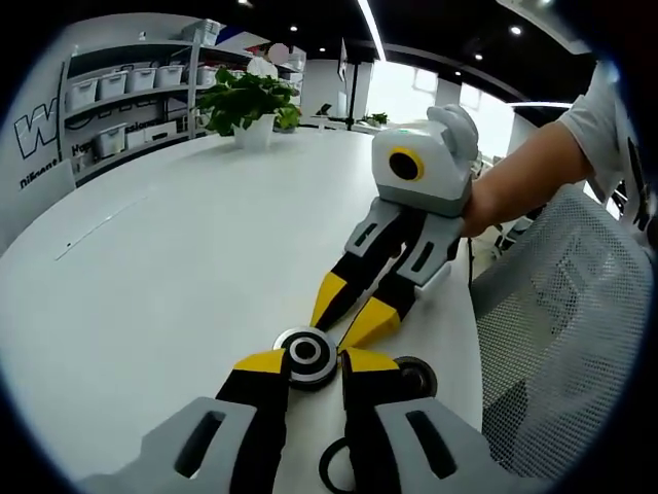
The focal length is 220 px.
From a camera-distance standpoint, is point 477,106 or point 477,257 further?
point 477,106

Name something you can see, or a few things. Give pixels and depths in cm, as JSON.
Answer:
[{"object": "wheel", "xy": [305, 353], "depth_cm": 12.5}]

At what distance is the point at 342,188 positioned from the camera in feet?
1.34

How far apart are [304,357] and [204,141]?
111.7 cm

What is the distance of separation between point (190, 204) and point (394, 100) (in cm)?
532.8

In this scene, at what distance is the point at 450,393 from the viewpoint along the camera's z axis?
0.12 m

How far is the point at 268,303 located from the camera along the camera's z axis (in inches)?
6.95

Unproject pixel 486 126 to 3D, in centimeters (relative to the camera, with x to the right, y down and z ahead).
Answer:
(386.5, -297.7, 348.3)

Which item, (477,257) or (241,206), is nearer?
(241,206)

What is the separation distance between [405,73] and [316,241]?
562.1cm

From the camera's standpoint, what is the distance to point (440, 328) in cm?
16.9

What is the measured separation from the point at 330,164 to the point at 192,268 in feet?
1.53

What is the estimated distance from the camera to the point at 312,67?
150.76 inches

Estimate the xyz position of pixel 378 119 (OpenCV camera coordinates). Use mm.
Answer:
(1034, -2521, 3576)

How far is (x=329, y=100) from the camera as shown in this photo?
4110 millimetres

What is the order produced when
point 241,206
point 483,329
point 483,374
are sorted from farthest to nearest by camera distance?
point 241,206
point 483,329
point 483,374

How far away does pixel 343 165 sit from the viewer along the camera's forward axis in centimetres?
56.6

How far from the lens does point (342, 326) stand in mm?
166
